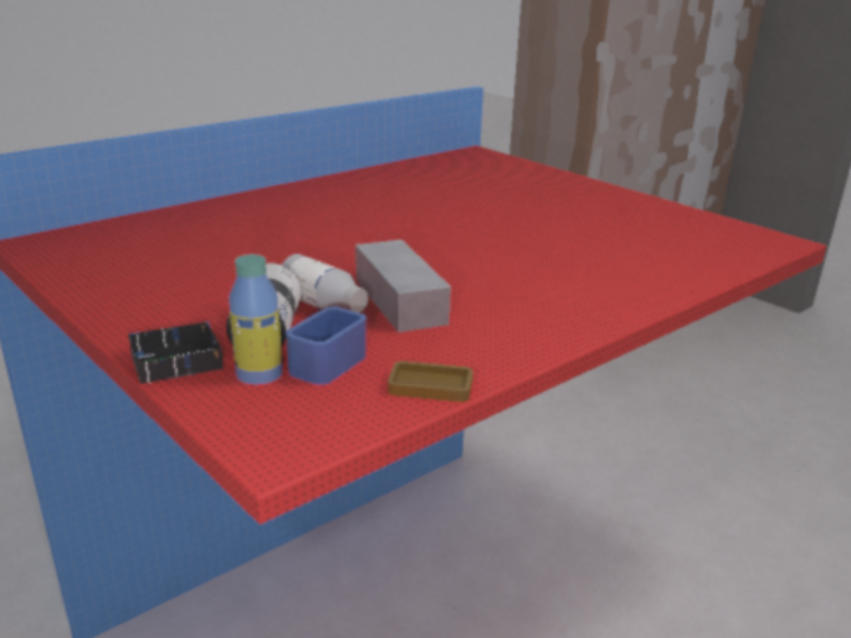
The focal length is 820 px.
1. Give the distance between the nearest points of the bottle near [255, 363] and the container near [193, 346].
0.015 m
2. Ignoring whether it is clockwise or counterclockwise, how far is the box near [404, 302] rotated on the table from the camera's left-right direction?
68°
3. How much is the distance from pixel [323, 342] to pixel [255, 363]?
0.074 m
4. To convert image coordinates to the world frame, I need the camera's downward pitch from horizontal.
25°
